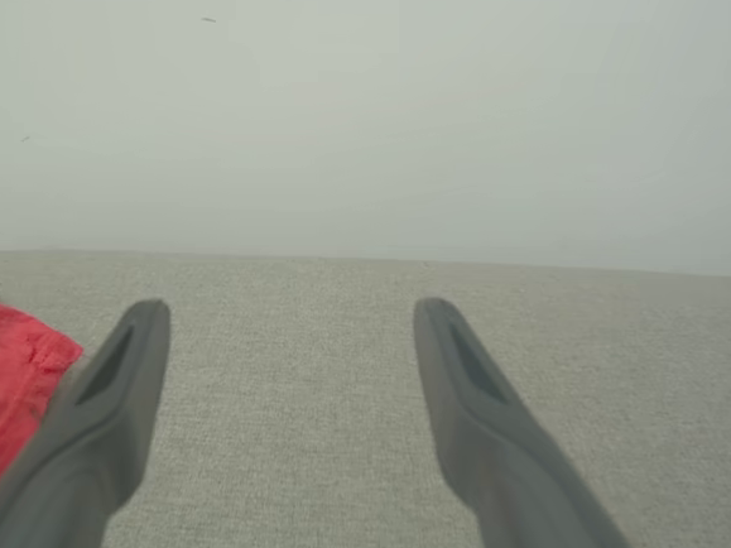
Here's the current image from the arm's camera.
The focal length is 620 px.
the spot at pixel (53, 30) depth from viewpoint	570 millimetres
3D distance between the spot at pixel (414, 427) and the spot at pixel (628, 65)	461 millimetres
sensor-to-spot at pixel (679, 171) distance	646 millimetres
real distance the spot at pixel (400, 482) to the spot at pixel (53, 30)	546 millimetres
